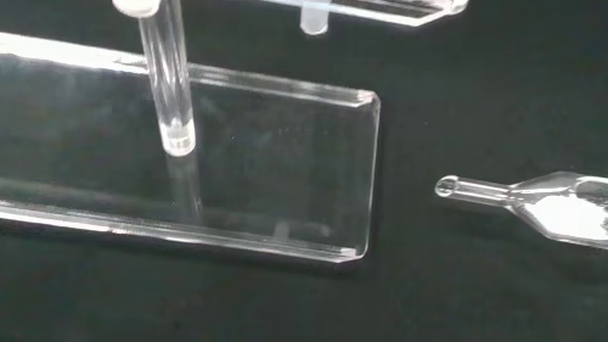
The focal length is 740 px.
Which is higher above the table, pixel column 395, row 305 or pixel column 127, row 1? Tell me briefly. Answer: Pixel column 127, row 1 is higher.
